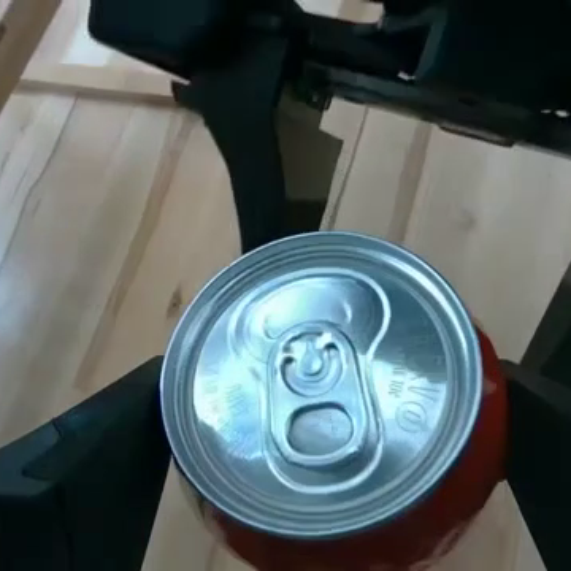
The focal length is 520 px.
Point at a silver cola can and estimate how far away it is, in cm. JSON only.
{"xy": [335, 390], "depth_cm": 8.4}
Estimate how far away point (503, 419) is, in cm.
9.1
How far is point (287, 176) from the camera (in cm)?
12.1
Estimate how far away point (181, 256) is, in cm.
33.0
